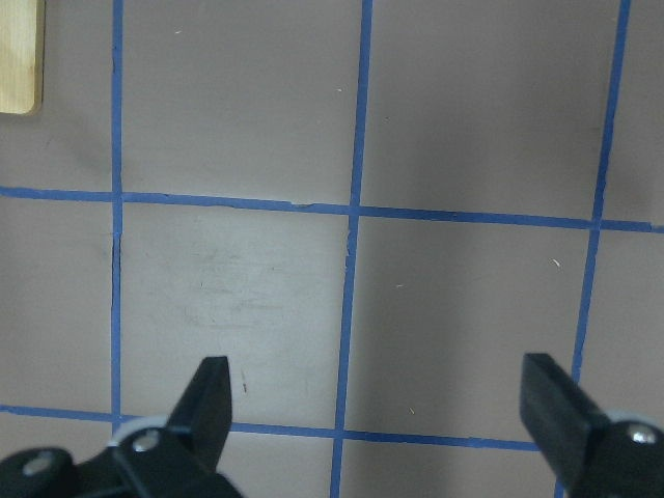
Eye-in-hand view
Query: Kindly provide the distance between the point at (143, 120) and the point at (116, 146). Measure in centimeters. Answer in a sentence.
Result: From the point at (143, 120) to the point at (116, 146) it is 3.8 cm.
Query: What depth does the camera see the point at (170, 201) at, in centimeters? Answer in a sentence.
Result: In camera coordinates, the point at (170, 201) has a depth of 48.6 cm.
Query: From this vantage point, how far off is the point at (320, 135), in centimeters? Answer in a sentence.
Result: The point at (320, 135) sits 47.4 cm from the camera.
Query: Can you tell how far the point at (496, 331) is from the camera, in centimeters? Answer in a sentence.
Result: From the lens, the point at (496, 331) is about 49.5 cm away.
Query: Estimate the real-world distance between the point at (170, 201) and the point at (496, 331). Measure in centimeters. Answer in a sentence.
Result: The point at (170, 201) and the point at (496, 331) sit about 35.5 cm from each other.
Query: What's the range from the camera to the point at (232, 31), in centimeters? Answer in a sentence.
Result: The distance between the lens and the point at (232, 31) is 46.4 cm.
